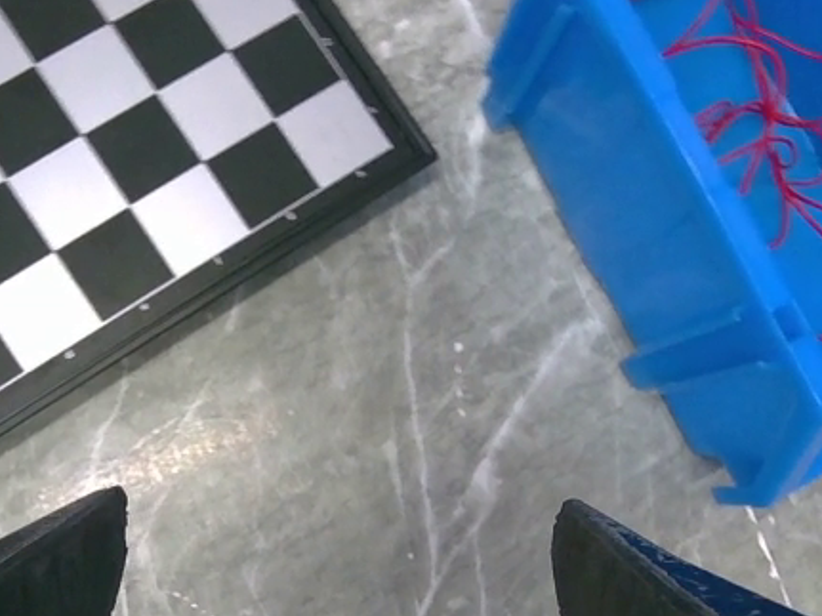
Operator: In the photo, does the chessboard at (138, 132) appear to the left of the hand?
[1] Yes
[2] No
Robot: 1
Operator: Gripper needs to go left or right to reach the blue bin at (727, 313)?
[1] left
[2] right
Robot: 2
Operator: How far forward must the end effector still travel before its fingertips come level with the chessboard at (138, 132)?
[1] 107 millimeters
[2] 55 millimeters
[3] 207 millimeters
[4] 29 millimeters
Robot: 3
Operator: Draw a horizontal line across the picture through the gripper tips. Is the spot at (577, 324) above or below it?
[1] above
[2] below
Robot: 1
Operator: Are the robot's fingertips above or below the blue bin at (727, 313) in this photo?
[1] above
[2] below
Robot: 2
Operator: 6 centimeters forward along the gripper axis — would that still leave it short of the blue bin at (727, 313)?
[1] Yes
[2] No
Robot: 1
